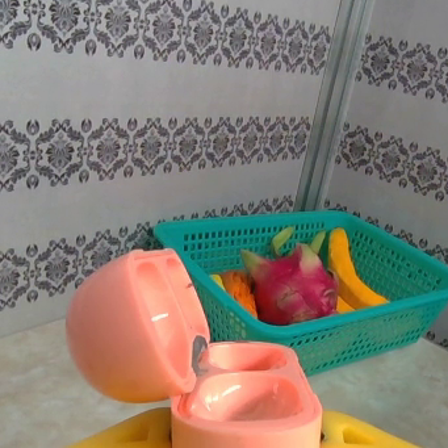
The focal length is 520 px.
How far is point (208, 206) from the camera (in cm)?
73.5
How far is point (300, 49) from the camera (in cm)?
74.4
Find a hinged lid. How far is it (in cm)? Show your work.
Location: (129, 325)
Edges: (113, 261), (159, 399)
Size in pixels = √((159 − 113)² + (399 − 261)²) = 145 px
True size ≈ 1.9 cm
Distance = focal length × true size ÷ size in pixels = 520 × 1.9 ÷ 145 = 6.8 cm
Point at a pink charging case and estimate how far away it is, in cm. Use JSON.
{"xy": [247, 426], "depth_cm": 6.5}
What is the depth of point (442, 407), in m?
0.586
